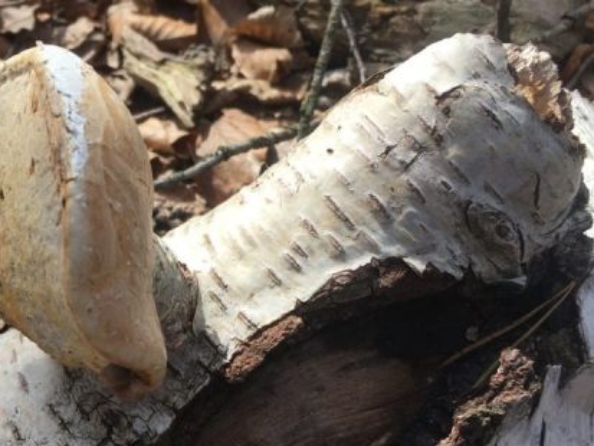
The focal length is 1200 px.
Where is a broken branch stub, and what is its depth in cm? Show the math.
Position in the image: (401, 187)
Edges: (197, 276), (568, 110)
Apparent size = √((568 - 197)² + (276 - 110)²) = 406 px
Real size ≈ 13.9 cm
Distance from the camera = focal length × real size / apparent size = 1200 × 13.9 / 406 = 41.1 cm
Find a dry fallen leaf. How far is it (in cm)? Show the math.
Position in the image: (236, 164)
Edges: (215, 205), (246, 114)
Apparent size = √((246 - 215)² + (205 - 114)²) = 96 px
Real size ≈ 5.2 cm
Distance from the camera = focal length × real size / apparent size = 1200 × 5.2 / 96 = 65.0 cm
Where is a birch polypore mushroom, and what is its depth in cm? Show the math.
Position in the image: (61, 215)
Edges: (15, 56), (121, 393)
Apparent size = √((121 - 15)² + (393 - 56)²) = 353 px
Real size ≈ 10.4 cm
Distance from the camera = focal length × real size / apparent size = 1200 × 10.4 / 353 = 35.4 cm
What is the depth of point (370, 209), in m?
0.412
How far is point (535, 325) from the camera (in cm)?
42.0
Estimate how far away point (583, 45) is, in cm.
64.9
